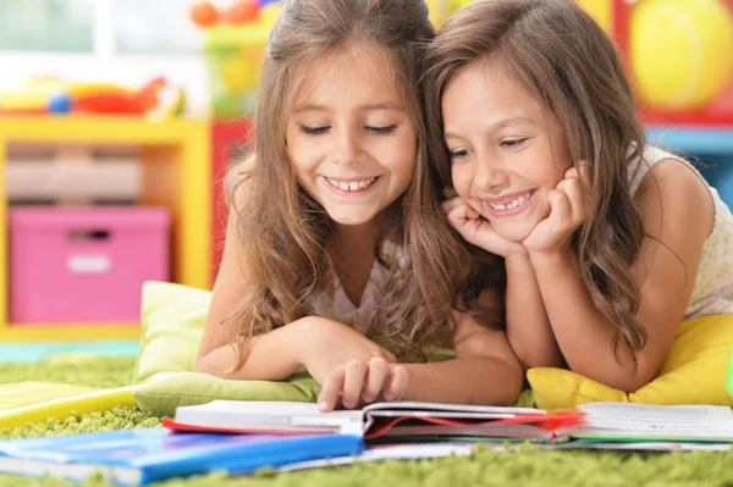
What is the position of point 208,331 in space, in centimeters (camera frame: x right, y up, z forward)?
(-22, -12, 140)

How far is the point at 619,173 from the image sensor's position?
1292mm

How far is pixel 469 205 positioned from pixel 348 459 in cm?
54

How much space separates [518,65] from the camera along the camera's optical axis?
1241 mm

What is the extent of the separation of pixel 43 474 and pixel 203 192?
1.96 meters

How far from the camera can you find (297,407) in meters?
1.04

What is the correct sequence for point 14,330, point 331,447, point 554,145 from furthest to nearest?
point 14,330, point 554,145, point 331,447

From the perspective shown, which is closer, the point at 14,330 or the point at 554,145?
the point at 554,145

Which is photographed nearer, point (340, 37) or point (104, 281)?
point (340, 37)

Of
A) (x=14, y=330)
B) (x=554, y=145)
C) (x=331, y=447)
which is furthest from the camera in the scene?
(x=14, y=330)

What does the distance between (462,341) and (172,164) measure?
5.79 ft

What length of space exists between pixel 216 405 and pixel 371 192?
0.42 metres

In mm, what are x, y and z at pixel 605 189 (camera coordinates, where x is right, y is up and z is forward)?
(291, 66, 1251)

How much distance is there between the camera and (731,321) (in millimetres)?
1392

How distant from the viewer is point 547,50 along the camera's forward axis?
1.25 m

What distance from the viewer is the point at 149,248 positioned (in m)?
2.78

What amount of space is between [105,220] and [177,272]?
0.82 feet

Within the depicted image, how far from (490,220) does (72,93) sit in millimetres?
1816

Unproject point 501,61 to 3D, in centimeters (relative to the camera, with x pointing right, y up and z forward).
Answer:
(16, 22, 125)

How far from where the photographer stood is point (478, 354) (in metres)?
1.32

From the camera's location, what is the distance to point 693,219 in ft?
4.34

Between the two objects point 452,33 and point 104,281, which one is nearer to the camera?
point 452,33

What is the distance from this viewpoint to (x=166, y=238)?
279 centimetres
